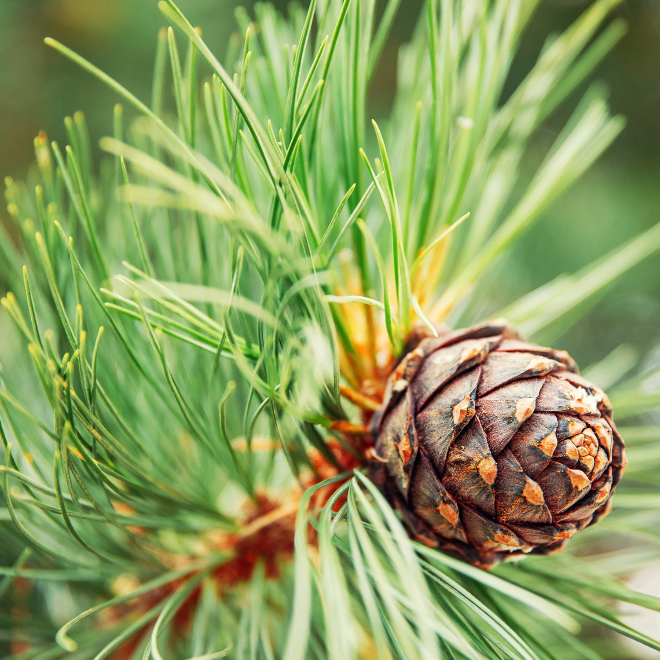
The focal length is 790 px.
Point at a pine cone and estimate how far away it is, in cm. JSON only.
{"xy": [494, 445], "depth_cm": 16.2}
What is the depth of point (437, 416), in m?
0.166
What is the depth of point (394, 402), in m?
0.176
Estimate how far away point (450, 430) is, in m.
0.164
